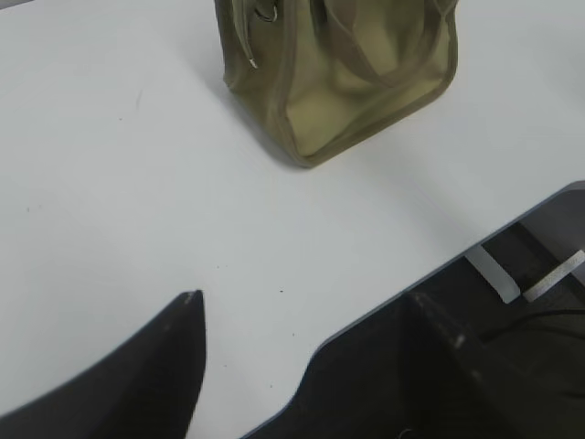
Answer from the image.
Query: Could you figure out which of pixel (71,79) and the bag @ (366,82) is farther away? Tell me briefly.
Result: Of the pair pixel (71,79) and the bag @ (366,82), the one farther out is pixel (71,79).
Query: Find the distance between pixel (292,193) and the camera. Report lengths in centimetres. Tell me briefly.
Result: In camera coordinates, pixel (292,193) has a depth of 41.8 centimetres.
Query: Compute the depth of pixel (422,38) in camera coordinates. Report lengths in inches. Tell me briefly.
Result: Pixel (422,38) is at a depth of 16.3 inches.
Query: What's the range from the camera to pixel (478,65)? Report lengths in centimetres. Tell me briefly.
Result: Pixel (478,65) appears at a camera distance of 52.9 centimetres.
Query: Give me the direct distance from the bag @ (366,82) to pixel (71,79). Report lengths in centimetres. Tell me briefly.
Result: Straight-line distance, the bag @ (366,82) to pixel (71,79): 31.9 centimetres.
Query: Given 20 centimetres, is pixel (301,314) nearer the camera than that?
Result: No
